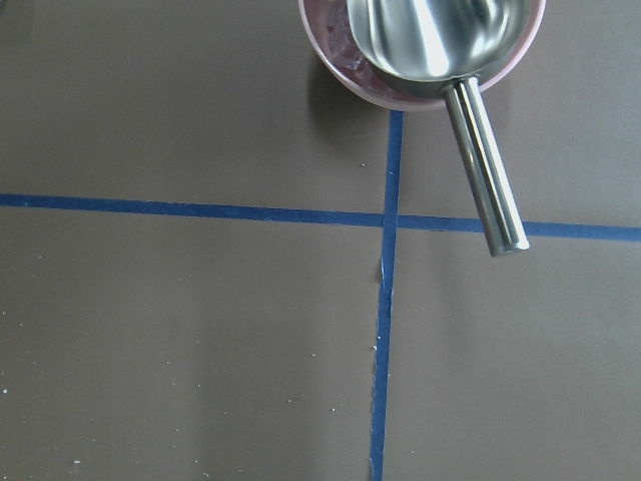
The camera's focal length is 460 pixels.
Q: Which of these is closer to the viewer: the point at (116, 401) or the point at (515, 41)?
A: The point at (515, 41).
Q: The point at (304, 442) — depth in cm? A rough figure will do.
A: Roughly 35 centimeters.
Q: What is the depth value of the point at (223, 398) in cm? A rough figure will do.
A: Roughly 35 centimeters.
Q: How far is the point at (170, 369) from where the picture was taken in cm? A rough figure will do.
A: Roughly 36 centimeters.
